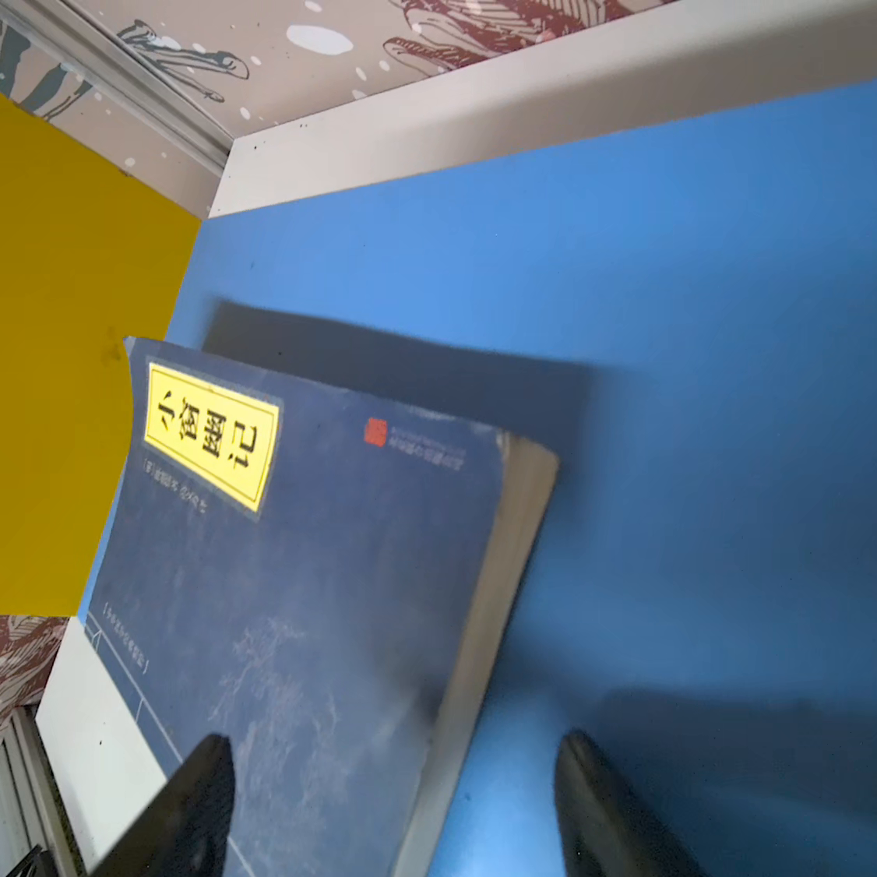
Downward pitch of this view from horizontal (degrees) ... 50
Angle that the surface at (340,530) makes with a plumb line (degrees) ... 84
